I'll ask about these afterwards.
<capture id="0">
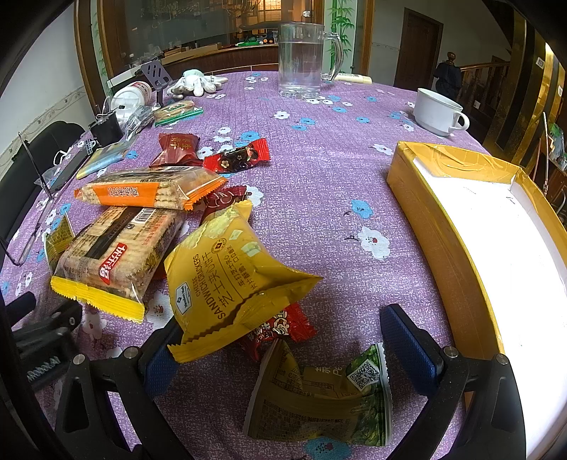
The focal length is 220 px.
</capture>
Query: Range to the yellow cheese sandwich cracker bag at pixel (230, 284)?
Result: 77 millimetres
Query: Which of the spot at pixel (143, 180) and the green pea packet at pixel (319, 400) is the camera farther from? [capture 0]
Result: The spot at pixel (143, 180)
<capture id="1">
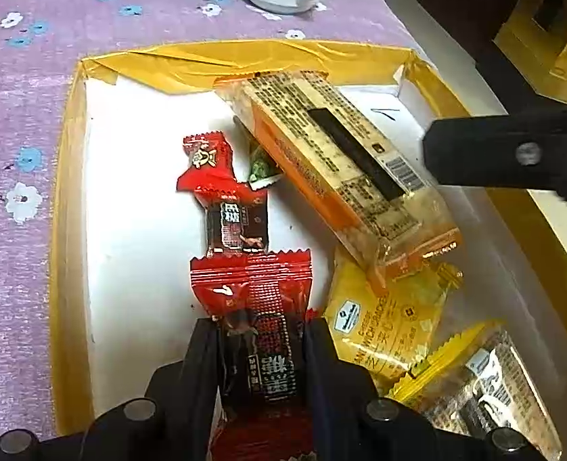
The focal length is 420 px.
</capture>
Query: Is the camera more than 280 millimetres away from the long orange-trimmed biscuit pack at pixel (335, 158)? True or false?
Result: False
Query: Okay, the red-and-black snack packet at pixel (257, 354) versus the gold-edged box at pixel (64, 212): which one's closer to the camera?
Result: The red-and-black snack packet
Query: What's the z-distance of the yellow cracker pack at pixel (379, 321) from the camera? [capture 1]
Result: 155 millimetres
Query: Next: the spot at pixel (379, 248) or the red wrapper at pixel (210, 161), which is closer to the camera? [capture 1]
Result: The spot at pixel (379, 248)
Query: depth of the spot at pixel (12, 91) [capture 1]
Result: 235 millimetres
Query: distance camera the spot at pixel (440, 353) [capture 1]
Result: 148 millimetres
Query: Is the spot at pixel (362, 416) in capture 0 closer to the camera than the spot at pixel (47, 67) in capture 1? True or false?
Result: True
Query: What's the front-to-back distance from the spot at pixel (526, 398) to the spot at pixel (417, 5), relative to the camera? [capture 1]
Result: 2209 millimetres
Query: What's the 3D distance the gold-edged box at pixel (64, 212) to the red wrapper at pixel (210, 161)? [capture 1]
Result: 79 millimetres
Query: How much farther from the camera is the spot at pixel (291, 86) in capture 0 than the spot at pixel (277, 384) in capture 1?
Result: 206 millimetres
